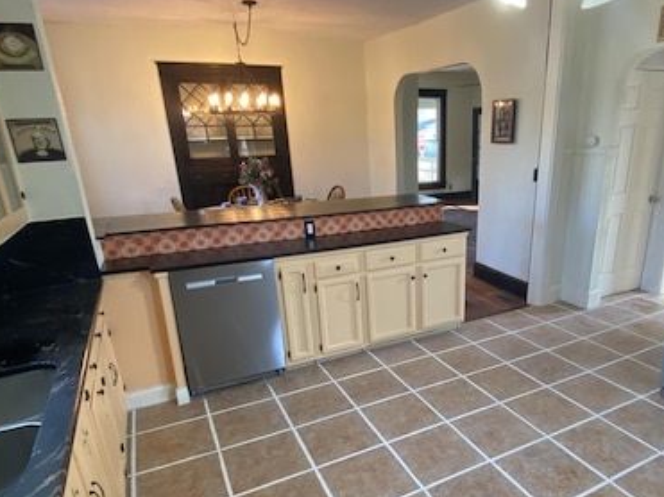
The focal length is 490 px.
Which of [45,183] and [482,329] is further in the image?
[482,329]

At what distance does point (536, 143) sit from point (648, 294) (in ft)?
6.18

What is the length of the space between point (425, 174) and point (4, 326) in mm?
9026

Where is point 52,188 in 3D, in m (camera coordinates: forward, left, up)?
(2.75, 1.36, 0.28)

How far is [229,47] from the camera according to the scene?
6.50m

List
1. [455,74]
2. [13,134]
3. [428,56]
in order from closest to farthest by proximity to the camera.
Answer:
[13,134] → [428,56] → [455,74]

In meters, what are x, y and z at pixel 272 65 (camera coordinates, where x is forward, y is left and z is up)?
(6.72, 0.67, 2.28)

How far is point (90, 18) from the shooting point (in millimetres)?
5861

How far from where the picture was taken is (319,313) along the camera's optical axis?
132 inches

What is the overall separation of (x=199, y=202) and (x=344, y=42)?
287cm

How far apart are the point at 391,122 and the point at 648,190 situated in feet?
11.4

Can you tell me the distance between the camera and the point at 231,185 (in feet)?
22.6

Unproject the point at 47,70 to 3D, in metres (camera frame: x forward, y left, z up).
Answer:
(2.67, 1.30, 0.82)

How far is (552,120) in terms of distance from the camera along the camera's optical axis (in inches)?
151

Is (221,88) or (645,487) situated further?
(221,88)

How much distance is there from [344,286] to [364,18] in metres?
3.48

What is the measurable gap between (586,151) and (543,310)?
4.56 ft

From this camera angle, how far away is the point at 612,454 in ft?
7.17

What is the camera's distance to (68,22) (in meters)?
6.03

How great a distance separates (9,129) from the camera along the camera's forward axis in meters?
2.66

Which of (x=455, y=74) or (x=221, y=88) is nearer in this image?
(x=221, y=88)

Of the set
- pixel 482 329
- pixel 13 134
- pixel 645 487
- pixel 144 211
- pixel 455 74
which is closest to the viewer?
pixel 645 487

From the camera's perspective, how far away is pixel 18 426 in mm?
1516
